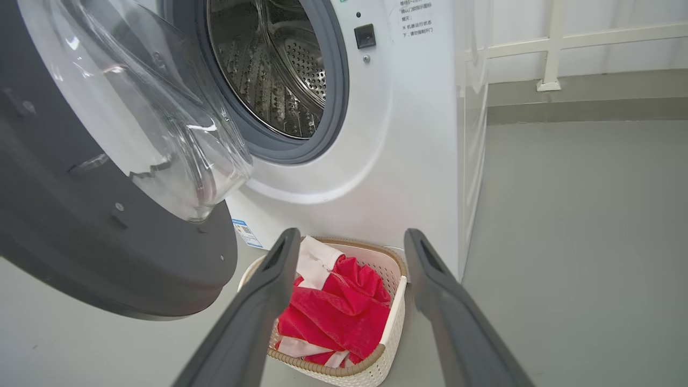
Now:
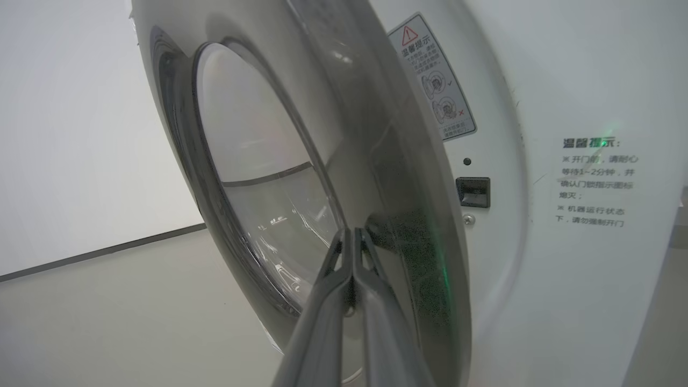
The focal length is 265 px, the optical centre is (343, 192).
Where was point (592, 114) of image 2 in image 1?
out of view
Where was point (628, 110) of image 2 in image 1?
out of view
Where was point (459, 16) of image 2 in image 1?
out of view
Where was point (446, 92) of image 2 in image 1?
out of view
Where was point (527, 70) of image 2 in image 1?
out of view
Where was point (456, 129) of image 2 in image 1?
out of view
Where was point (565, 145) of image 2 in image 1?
out of view
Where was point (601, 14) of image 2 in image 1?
out of view
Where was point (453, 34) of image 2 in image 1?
out of view
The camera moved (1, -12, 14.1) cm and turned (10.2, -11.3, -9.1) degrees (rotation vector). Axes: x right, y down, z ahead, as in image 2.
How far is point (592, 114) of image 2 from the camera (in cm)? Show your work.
Same point in image 1: out of view, so can't triangulate
Depth ≈ 10.8 cm
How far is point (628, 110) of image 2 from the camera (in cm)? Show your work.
Same point in image 1: out of view, so can't triangulate
Depth ≈ 10.0 cm
